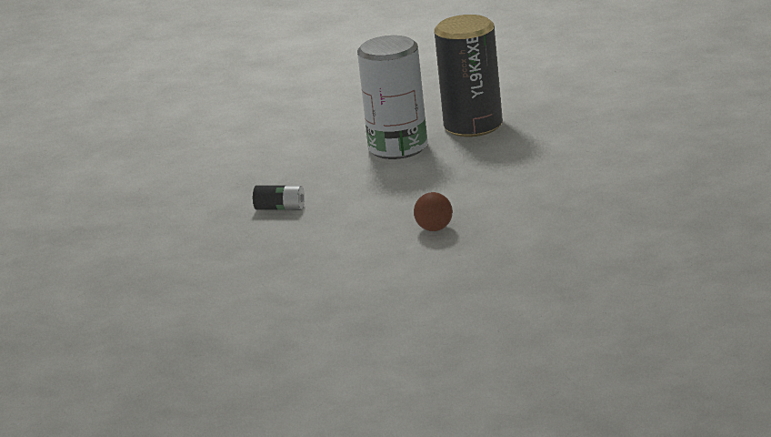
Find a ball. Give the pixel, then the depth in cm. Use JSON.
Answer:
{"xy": [433, 211], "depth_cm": 254.9}

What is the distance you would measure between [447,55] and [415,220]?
25.7cm

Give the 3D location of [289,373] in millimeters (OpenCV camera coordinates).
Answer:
(-88, 143, 2327)

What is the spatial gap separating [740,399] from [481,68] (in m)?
0.669

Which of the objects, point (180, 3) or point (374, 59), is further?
point (180, 3)

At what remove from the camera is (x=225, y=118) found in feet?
9.532

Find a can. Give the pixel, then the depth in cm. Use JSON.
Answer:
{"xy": [468, 75], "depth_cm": 275.0}

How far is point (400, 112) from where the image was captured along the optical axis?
2724mm

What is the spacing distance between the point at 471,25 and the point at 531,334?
1.691 feet

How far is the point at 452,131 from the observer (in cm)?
278.9

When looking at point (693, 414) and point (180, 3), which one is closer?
point (693, 414)

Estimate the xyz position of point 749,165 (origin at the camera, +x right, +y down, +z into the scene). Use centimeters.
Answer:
(38.1, -5.6, 264.2)

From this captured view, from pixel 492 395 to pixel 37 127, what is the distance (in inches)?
35.05

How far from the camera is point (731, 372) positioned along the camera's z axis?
224.4 centimetres

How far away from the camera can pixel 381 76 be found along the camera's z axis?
2.706 m

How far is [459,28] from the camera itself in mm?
2748

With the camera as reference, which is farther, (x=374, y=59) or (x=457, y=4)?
(x=457, y=4)

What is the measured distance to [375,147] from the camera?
275.0 centimetres

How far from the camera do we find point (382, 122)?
273.0 centimetres
